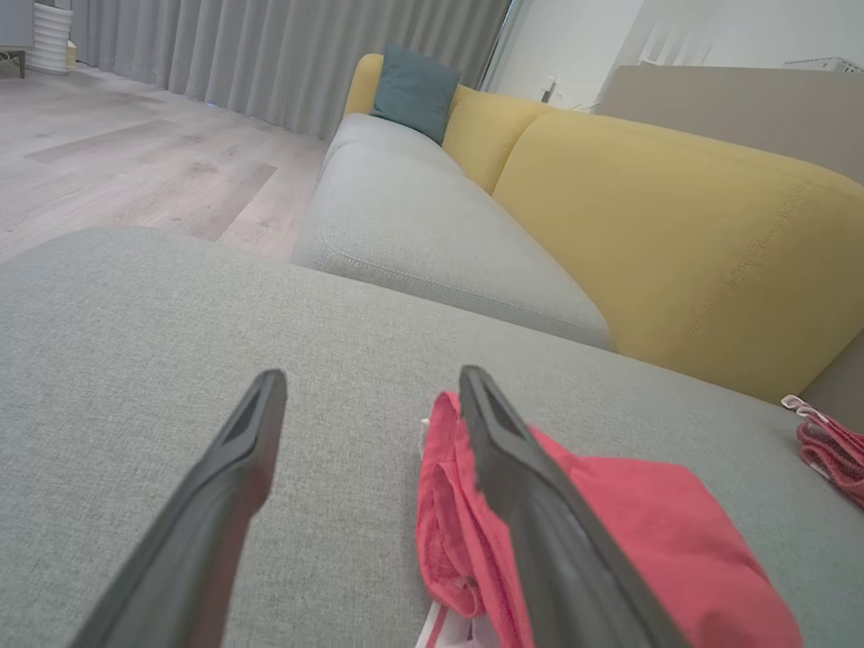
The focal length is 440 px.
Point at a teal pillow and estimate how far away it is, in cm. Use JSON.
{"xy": [419, 82], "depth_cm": 253.0}
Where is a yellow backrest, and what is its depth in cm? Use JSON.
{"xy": [732, 248], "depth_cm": 64.3}
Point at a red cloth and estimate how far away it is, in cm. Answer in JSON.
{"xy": [655, 507], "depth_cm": 24.4}
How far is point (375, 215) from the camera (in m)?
0.780
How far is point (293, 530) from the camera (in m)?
0.217
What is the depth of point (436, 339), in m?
0.415
